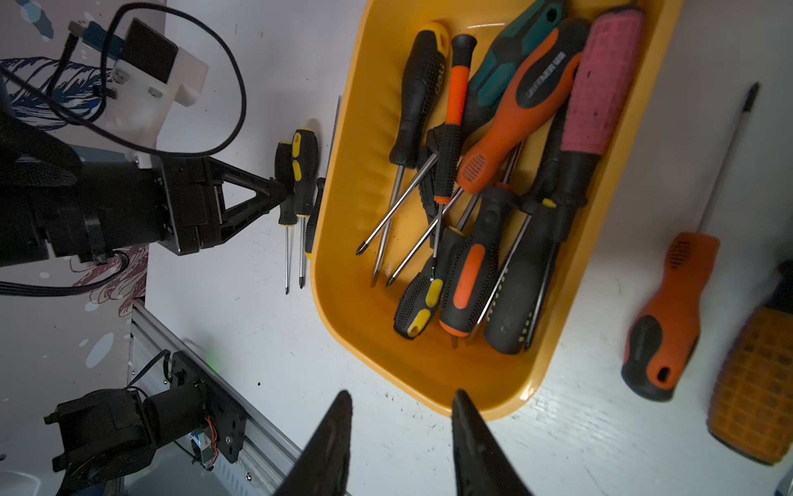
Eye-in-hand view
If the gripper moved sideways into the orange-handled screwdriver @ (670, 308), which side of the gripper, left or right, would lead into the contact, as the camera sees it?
Right

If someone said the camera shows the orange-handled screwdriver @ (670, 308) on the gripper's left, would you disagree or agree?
Disagree

